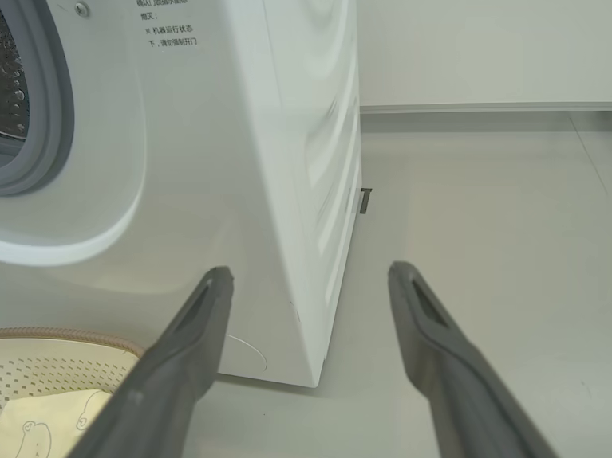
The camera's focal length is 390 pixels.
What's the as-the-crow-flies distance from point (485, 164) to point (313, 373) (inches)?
That's roughly 23.0 in.

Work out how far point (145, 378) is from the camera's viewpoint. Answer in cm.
I'd estimate 7.3 cm.

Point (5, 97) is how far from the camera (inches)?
16.7 in from the camera.

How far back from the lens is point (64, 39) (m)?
It's roughly 0.244 m from the lens.

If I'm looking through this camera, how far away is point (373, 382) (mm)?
Depth: 495 mm.

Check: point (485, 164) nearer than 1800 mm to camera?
yes

